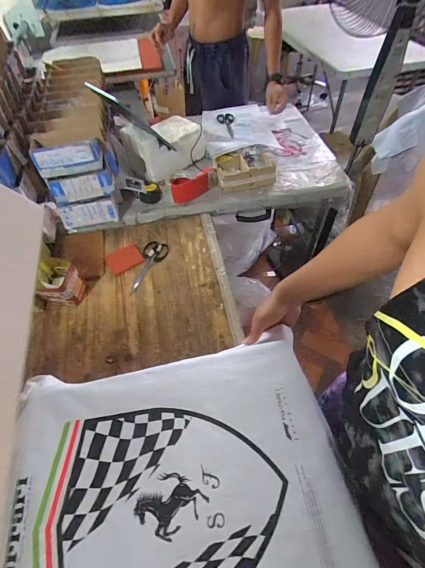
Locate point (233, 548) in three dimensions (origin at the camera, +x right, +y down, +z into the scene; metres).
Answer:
(0.027, 0.335, 0.389)

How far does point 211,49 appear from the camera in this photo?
1.404 metres

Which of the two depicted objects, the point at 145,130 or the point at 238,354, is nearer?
the point at 238,354

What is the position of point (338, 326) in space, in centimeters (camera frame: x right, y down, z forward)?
(64.0, 21.5, 156.1)

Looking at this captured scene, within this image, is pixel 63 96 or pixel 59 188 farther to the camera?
pixel 63 96

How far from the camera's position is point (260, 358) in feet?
1.762

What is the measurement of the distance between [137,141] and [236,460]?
875 mm

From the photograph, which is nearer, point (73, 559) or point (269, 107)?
point (73, 559)

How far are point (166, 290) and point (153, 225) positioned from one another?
0.260 m

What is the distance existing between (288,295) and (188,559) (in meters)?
0.415

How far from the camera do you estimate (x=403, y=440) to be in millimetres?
295

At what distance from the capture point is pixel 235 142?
1148 millimetres

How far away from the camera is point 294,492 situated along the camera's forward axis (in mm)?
426

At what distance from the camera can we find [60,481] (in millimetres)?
441

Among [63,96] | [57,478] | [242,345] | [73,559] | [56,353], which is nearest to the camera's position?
[73,559]

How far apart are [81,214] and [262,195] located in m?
0.557

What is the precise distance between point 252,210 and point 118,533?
910 millimetres

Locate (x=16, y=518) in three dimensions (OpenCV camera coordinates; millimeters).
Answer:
(-269, 321, 421)

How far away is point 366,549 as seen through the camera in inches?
15.04

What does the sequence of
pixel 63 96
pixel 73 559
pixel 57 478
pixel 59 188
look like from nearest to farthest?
pixel 73 559, pixel 57 478, pixel 59 188, pixel 63 96

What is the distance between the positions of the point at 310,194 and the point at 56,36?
177.6 cm

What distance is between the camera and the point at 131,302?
0.786 meters

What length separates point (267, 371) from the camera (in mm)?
523
